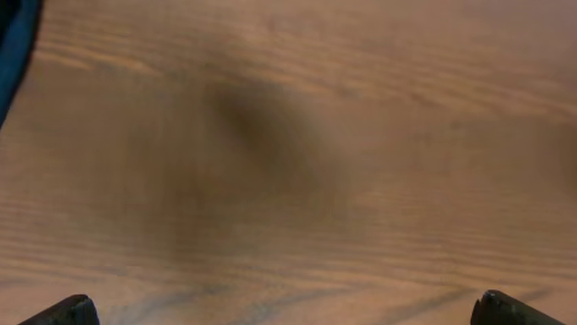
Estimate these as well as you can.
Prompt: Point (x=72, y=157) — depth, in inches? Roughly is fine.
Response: 13 in

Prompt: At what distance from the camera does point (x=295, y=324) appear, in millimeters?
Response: 310 mm

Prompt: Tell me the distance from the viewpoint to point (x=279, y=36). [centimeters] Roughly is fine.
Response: 40 cm

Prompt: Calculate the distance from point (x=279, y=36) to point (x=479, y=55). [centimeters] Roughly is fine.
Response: 23 cm

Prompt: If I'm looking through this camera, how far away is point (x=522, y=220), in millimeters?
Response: 385 mm

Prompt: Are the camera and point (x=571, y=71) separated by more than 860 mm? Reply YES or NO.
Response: NO

